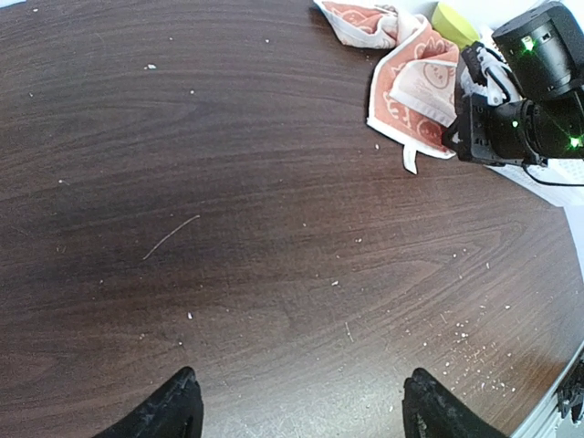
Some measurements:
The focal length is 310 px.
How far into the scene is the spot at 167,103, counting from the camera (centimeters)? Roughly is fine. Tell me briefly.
The spot at 167,103 has a depth from the camera of 25 centimeters.

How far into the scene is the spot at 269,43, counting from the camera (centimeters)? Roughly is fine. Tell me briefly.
The spot at 269,43 has a depth from the camera of 31 centimeters.

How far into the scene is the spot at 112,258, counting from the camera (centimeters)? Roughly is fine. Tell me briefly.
The spot at 112,258 has a depth from the camera of 20 centimeters.

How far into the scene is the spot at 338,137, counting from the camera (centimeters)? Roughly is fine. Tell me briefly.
The spot at 338,137 has a depth from the camera of 31 centimeters.

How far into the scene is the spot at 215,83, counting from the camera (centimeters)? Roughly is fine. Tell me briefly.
The spot at 215,83 has a depth from the camera of 27 centimeters.

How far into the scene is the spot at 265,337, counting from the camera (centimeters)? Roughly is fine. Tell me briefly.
The spot at 265,337 has a depth from the camera of 22 centimeters.

